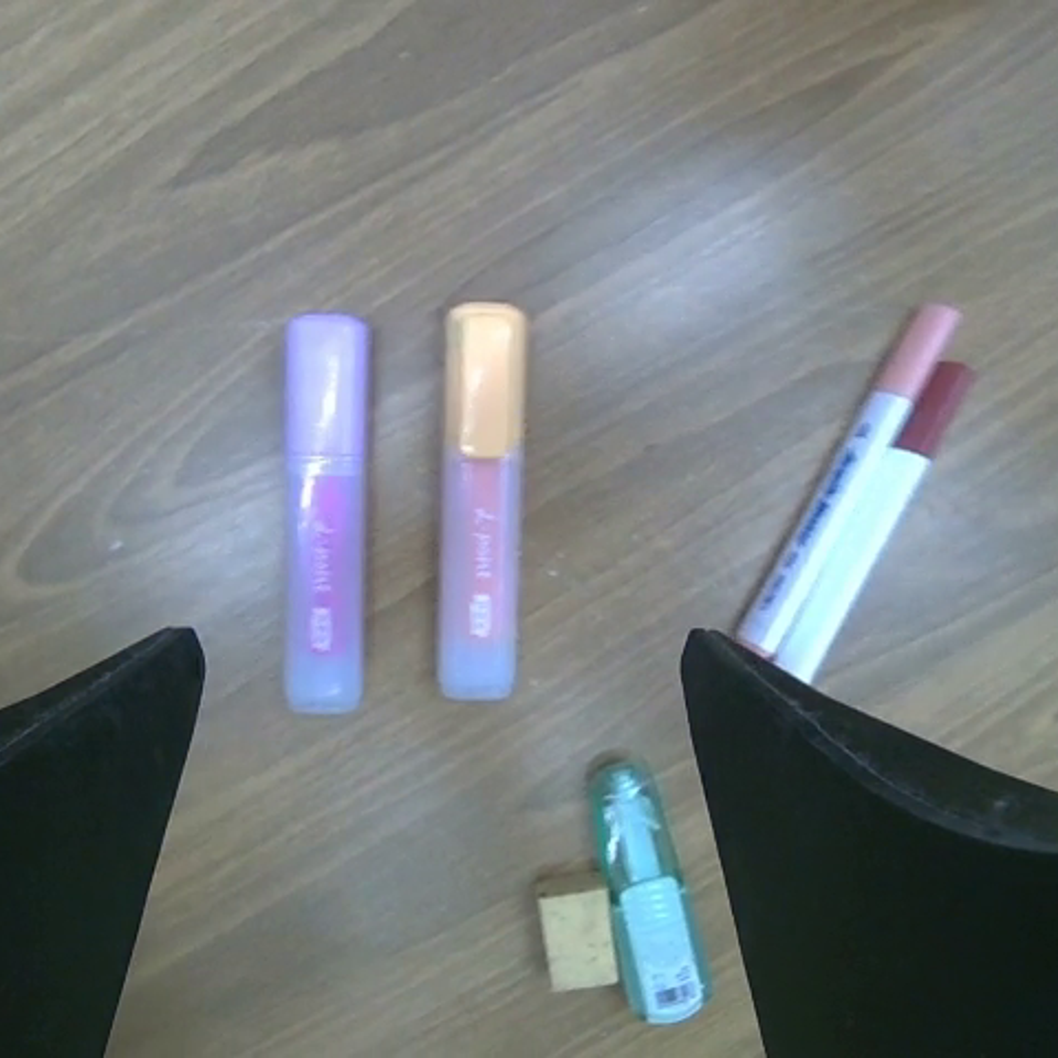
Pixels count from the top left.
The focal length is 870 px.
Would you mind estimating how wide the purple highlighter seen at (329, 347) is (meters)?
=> The purple highlighter seen at (329, 347): about 0.022 m.
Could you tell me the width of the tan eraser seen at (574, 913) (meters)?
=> Best guess: 0.022 m.
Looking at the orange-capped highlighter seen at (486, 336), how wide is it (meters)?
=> Best guess: 0.023 m.
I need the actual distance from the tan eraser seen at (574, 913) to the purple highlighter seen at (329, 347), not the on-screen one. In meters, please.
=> About 0.189 m apart.
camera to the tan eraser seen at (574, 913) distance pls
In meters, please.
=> About 0.271 m from the camera.
